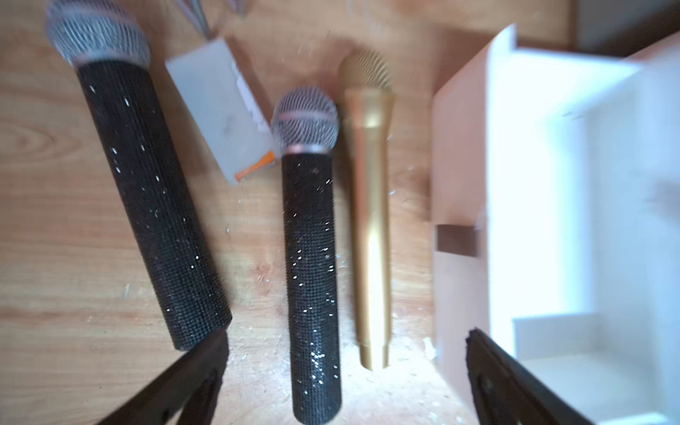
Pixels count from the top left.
distance camera the spot at [222, 296]
In centimetres, please. Reply in plain English.
Answer:
About 18.0 cm.
I'd like to know the distance between the spot at [186, 68] and the spot at [73, 281]. In centimetres, please. Reply in plain English.
Answer:
roughly 17.6 cm
What depth does the camera see the spot at [186, 68] at, in centimetres? Reply in plain English.
Answer:
I'd say 18.2 cm.
Please report the distance between the lens and the spot at [73, 281]. In centimetres, please. Reply in plain English.
Answer:
It's about 18.2 cm away.
What distance separates the spot at [559, 254] from the spot at [614, 183], in centimetres? Reply in plain English.
Answer:
Approximately 7.7 cm.
Which of the two, the spot at [120, 123] or the spot at [614, 183], is further from the camera? Reply in plain English.
Answer:
The farther one is the spot at [614, 183].
Tell me the distance between the camera and the spot at [559, 254]. In centimetres, please. Reply in plain English.
Answer:
Somewhere near 24.0 cm.
